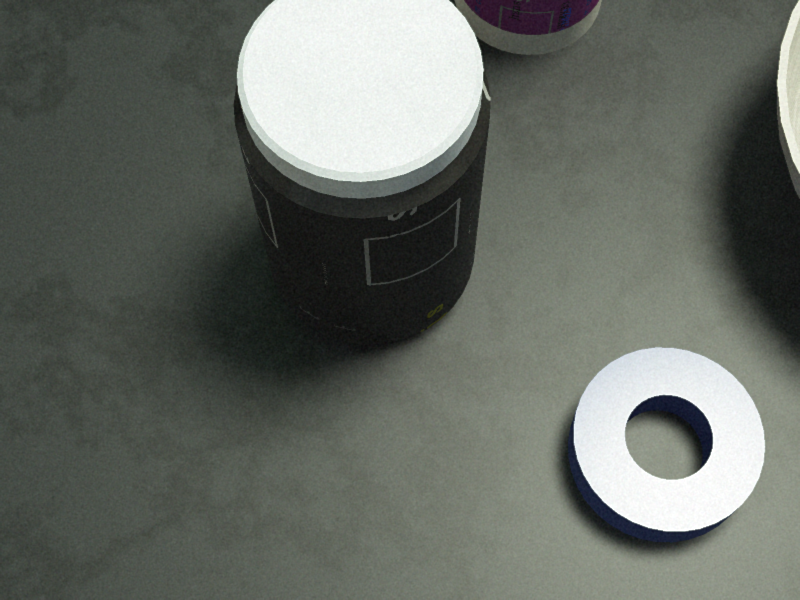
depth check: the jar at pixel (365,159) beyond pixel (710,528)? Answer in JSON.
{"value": false}

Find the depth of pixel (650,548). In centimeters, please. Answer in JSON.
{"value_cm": 48.3}

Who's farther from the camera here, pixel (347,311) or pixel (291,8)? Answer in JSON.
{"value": "pixel (347,311)"}

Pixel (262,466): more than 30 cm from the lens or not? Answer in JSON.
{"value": true}

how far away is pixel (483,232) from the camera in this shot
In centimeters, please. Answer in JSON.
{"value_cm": 53.1}

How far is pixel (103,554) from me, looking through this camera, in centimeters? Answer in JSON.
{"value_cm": 48.4}

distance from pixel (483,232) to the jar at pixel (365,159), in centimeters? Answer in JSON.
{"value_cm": 14.9}

